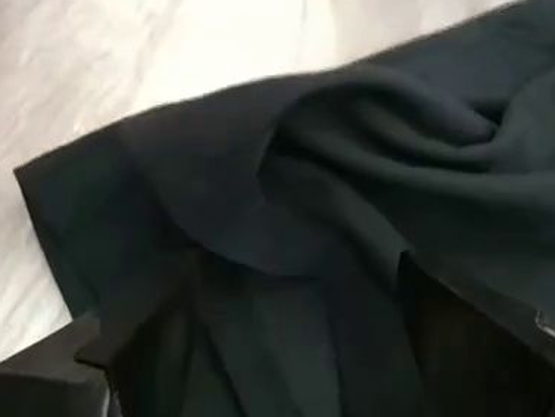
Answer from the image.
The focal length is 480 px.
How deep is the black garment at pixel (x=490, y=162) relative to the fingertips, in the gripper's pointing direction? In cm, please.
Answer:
around 10.0cm
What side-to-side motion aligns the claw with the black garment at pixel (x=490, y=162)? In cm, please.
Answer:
right 9.1cm
